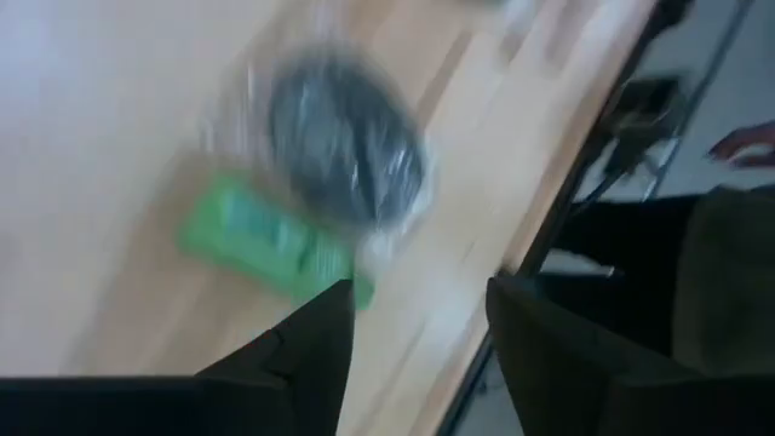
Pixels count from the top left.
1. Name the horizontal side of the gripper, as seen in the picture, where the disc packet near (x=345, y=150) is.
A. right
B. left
B
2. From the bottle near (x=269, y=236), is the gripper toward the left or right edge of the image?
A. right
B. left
A
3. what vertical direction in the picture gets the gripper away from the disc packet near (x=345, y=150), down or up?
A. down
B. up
A
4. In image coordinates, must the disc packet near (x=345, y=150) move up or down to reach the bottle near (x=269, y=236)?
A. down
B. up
A
